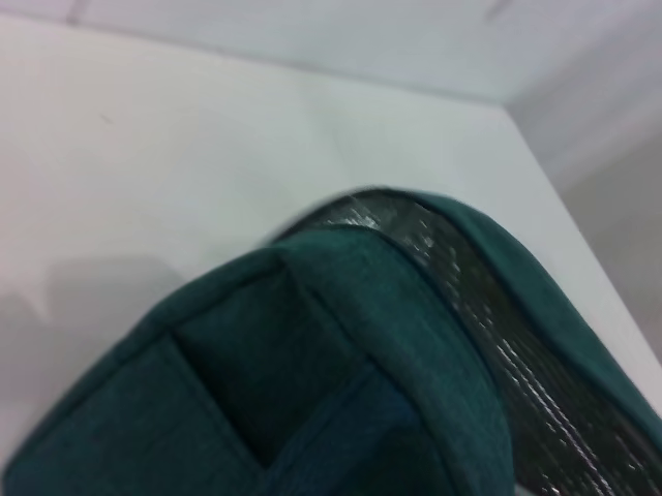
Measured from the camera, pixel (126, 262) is 336 mm away.
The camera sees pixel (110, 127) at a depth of 374 mm.
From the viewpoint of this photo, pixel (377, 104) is 615 mm away.
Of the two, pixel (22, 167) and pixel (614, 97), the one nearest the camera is pixel (22, 167).
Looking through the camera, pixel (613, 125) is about 1163 mm away.
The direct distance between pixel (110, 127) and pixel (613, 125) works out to 1038 mm.
